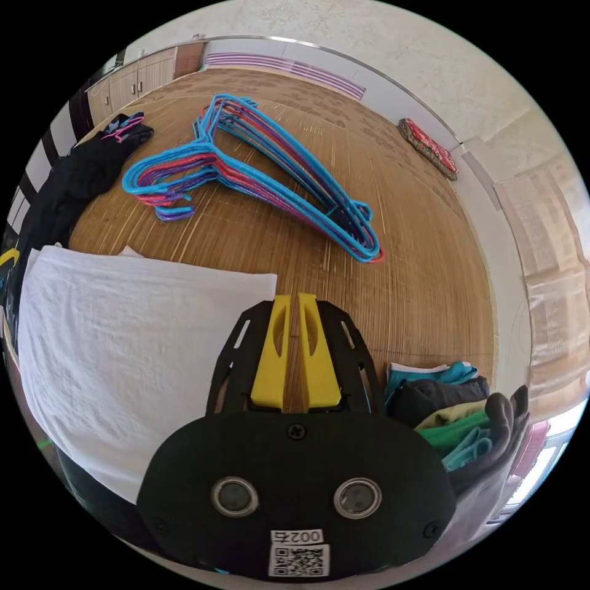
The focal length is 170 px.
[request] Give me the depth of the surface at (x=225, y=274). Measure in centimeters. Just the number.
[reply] 20.1
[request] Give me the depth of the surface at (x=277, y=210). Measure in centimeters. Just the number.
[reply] 25.0
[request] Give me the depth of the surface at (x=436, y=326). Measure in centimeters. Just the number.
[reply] 32.8
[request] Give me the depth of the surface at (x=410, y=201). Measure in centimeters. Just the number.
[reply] 42.6
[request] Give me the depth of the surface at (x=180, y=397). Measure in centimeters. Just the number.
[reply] 14.0
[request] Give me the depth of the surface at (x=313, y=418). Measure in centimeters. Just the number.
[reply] 4.8
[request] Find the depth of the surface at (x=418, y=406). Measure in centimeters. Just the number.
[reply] 15.3
